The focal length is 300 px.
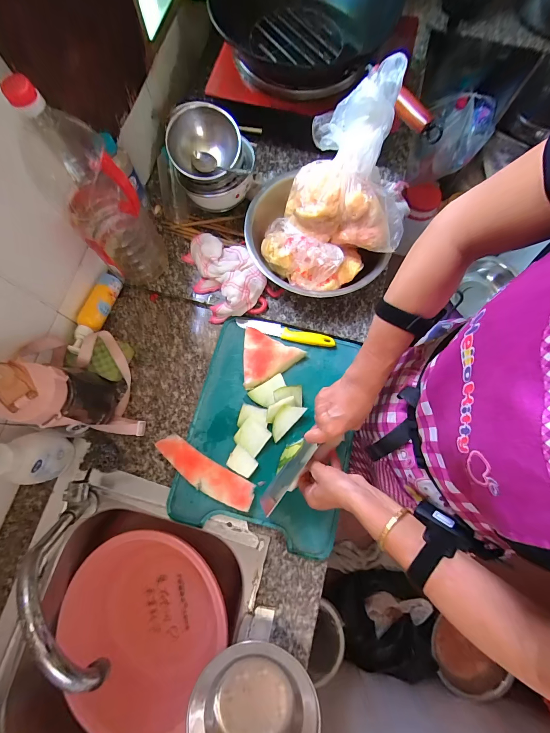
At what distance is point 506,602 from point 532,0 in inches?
48.50

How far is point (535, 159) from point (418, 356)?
0.25 m

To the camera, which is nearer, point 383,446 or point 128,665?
point 383,446

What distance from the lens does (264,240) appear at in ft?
1.89

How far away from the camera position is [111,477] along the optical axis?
54.4cm

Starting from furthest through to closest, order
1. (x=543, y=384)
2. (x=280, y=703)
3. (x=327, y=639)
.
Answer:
1. (x=327, y=639)
2. (x=280, y=703)
3. (x=543, y=384)

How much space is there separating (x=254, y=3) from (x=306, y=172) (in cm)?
46.6

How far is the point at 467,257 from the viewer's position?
32.1cm

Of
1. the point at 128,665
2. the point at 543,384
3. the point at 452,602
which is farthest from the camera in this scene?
the point at 128,665

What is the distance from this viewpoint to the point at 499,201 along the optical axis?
0.934 ft

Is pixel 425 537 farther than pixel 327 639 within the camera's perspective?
No

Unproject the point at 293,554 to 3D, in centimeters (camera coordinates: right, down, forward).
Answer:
(3.1, 31.8, 51.5)

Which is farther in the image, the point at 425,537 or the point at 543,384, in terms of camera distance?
the point at 425,537

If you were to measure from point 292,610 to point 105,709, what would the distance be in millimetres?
338

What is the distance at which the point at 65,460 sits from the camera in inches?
20.83

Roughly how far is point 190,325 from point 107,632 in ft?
1.95

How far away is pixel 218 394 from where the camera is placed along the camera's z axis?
22.85 inches

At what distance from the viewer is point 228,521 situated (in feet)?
1.74

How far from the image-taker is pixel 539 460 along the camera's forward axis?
0.632 feet

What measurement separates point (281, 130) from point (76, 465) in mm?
758

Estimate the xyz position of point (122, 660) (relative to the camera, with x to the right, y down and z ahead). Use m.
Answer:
(-0.271, 0.524, 0.541)

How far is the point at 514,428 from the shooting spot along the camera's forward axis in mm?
209

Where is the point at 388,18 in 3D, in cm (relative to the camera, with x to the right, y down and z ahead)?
(25.4, -77.7, 67.9)
